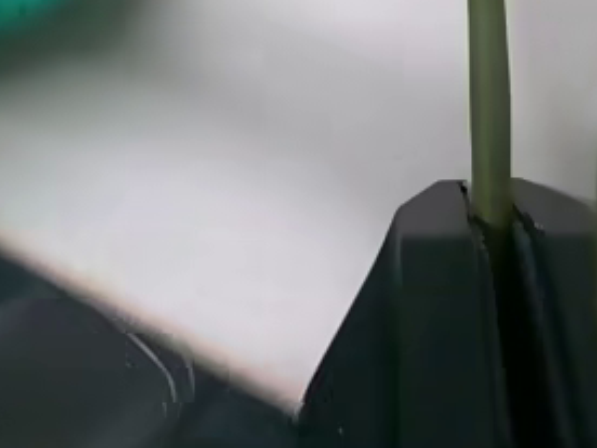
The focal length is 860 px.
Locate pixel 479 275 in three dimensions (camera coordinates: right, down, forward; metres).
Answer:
(0.015, 0.004, 0.072)

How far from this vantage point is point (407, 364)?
65mm

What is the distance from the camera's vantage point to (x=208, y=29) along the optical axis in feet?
0.407

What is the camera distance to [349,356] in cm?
6.8

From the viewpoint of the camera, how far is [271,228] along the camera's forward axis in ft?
0.386

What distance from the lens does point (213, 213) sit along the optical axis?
0.121 metres

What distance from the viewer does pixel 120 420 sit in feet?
1.025

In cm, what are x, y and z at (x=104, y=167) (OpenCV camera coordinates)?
(-2.8, -0.8, 12.8)

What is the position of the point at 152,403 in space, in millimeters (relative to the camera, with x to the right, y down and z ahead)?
(-52, 65, 328)

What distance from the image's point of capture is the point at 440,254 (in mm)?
74

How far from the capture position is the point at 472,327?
67 millimetres

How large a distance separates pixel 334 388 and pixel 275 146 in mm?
57

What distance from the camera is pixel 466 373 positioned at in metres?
0.064
